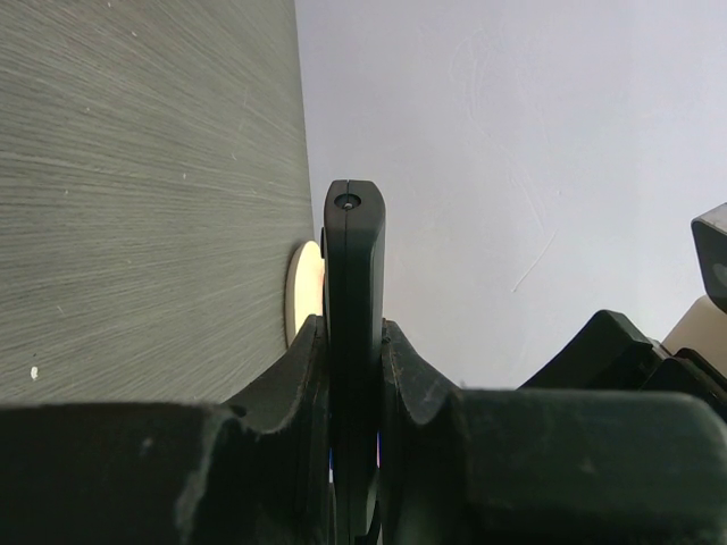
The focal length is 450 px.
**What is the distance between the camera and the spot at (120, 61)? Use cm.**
Approximately 25.4 centimeters

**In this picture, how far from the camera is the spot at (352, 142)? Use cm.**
Approximately 70.5 centimeters

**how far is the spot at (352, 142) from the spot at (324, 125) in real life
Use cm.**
Approximately 5.3 centimeters

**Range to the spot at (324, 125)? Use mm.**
Approximately 705 millimeters

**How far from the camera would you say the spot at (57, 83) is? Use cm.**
Approximately 20.8 centimeters

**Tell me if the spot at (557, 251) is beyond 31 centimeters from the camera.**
Yes

